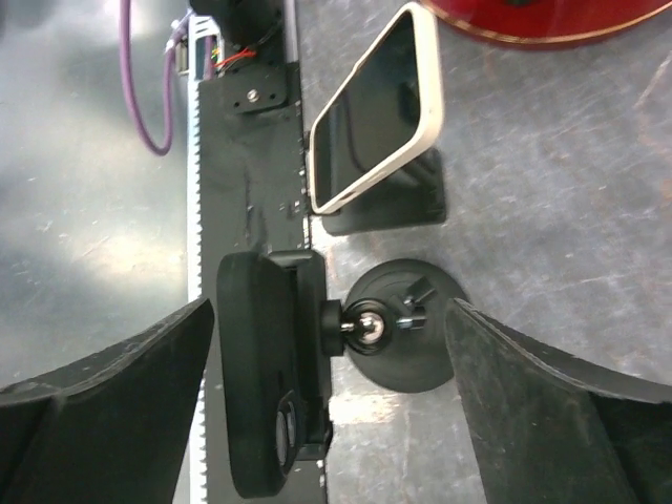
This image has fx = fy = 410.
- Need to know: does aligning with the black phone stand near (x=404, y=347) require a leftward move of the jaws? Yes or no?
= No.
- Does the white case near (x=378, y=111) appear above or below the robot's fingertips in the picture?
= Above.
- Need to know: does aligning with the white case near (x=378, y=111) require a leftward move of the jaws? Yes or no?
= No.
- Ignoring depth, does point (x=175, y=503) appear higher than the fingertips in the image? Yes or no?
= No.
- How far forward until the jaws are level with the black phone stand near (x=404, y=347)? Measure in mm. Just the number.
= 82
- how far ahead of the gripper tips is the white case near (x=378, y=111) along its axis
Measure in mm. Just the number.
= 127
